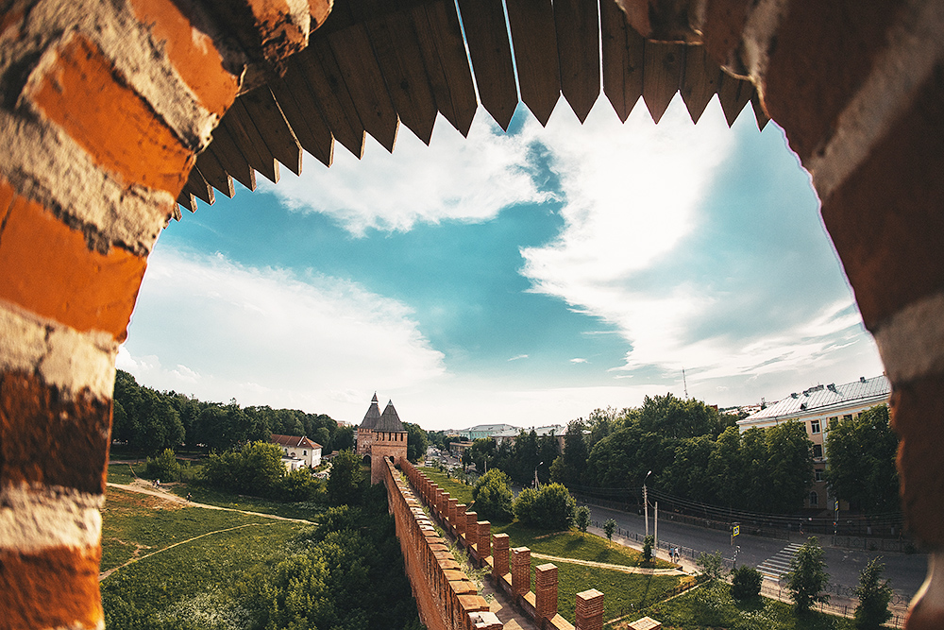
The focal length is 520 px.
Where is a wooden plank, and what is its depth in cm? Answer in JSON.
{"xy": [330, 93], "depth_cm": 274.1}
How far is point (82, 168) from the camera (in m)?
2.249
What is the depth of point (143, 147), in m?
2.278
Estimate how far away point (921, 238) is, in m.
2.200
